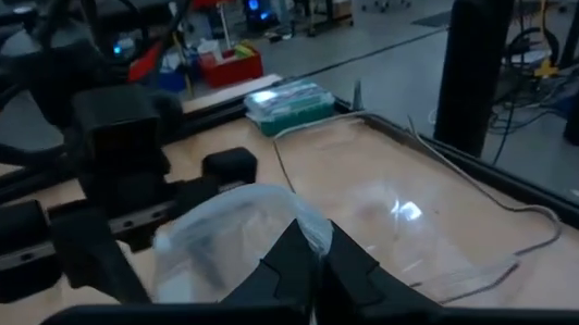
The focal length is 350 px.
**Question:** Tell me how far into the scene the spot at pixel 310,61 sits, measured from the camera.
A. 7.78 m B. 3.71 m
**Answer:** B

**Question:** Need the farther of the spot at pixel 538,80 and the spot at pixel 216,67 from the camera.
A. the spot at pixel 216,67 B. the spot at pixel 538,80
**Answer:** A

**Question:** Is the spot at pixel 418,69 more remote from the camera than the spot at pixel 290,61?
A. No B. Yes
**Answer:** A

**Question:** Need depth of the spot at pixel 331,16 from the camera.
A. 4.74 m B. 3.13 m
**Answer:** A

